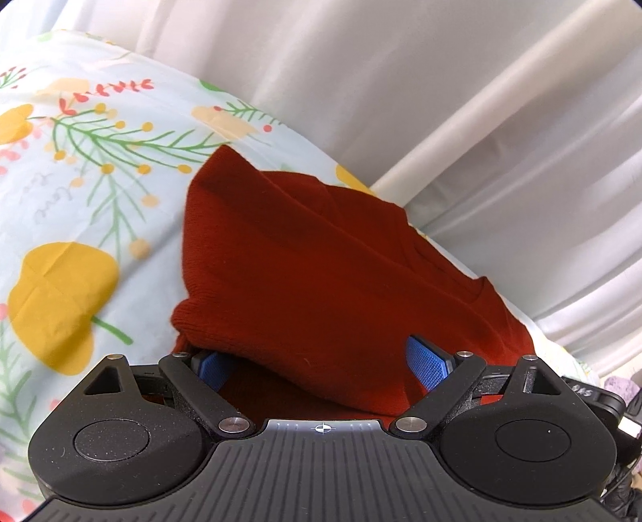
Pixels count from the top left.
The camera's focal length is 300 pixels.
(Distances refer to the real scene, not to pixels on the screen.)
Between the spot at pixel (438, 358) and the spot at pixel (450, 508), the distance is 7.8 cm.
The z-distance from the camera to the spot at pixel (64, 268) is 12.4 cm.
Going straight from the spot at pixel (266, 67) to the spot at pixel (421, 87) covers 18.3 cm.
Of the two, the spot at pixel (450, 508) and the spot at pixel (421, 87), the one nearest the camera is the spot at pixel (450, 508).
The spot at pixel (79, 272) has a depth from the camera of 12.9 cm.
